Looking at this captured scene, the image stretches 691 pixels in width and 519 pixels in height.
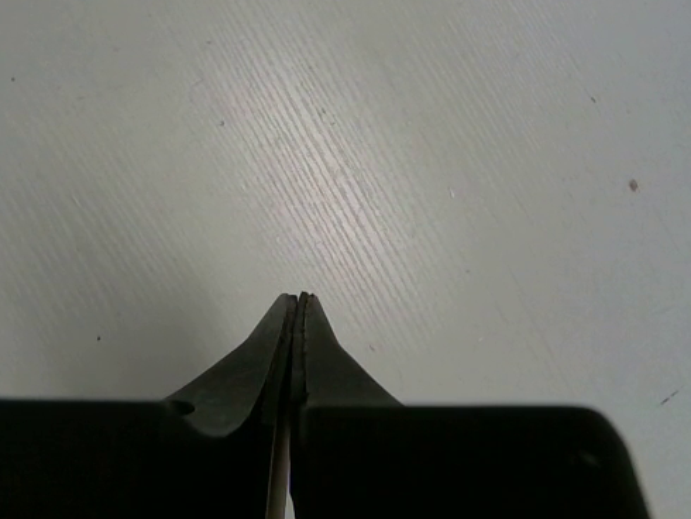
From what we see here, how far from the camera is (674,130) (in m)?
0.333

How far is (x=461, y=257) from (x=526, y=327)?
5.6cm

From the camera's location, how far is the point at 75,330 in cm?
27.2

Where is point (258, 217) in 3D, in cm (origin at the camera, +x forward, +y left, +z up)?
(28.8, 4.6, 2.2)

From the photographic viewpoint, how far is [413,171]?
303 mm

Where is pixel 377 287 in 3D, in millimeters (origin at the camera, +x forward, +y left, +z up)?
(300, -17, -15)

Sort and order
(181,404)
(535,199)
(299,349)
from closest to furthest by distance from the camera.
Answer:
(181,404) → (299,349) → (535,199)

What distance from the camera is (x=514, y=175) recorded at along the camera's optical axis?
314mm

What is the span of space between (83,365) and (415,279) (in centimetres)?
17.8

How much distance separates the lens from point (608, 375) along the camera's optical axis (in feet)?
1.073

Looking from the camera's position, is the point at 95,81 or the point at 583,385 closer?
the point at 95,81

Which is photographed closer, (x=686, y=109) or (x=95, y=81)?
(x=95, y=81)

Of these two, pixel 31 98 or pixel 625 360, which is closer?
pixel 31 98

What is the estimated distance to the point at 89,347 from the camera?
0.897ft

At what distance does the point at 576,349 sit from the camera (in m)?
0.323

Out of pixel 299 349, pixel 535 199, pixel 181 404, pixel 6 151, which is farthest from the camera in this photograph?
pixel 535 199

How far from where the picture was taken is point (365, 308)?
0.982 feet

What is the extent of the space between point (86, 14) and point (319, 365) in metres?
0.259

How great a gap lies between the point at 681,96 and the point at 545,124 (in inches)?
3.58

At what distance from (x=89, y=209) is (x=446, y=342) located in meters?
0.201

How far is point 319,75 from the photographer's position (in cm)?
29.3

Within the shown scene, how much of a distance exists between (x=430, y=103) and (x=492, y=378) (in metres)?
0.157

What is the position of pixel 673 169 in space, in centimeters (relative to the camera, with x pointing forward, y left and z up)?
(33.3, -19.5, 5.3)
